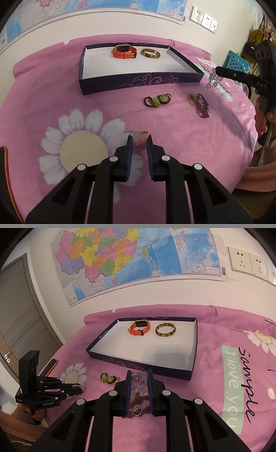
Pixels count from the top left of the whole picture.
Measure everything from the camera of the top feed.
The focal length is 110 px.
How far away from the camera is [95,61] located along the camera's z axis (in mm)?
231

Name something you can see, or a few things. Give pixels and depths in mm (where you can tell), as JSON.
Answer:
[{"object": "map", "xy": [51, 15]}, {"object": "pink cloth", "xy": [51, 96], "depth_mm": 148}, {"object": "box", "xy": [138, 81], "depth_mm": 185}]

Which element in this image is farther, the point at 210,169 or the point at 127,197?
the point at 210,169

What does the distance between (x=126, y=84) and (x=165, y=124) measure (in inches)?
3.74

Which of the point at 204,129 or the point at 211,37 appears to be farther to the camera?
the point at 211,37

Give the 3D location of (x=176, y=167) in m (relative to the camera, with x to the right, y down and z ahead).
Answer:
(0.027, 0.040, 0.066)

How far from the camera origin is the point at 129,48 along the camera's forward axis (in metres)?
0.286

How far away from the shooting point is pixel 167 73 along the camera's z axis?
0.194m

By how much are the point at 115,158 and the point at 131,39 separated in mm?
397

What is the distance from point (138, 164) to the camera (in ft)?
0.367

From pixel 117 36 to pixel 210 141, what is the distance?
0.409 metres

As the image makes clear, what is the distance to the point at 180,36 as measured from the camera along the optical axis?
1.278 feet

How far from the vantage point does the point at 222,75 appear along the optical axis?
0.454 feet

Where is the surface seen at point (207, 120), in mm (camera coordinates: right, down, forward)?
(133, 17, 175)

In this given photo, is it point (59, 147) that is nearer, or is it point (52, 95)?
point (59, 147)

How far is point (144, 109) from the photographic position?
0.541 feet

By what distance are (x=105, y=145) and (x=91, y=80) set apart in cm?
9.9

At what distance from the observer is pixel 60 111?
0.442ft
